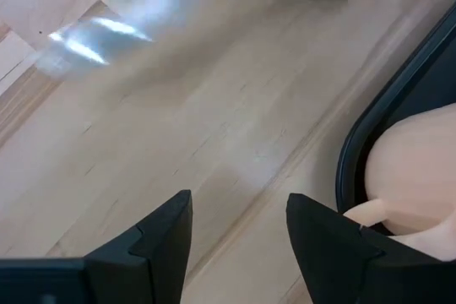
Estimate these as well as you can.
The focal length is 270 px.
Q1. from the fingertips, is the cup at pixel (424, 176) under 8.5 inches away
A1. Yes.

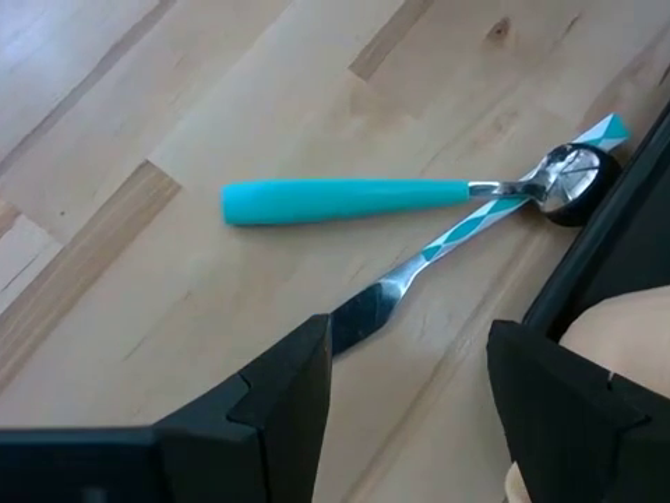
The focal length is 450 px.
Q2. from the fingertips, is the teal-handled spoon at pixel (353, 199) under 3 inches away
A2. No.

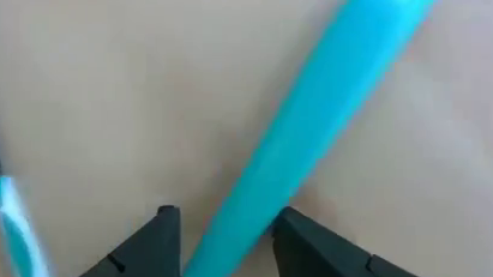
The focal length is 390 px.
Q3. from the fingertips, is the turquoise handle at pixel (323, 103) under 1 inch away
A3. No.

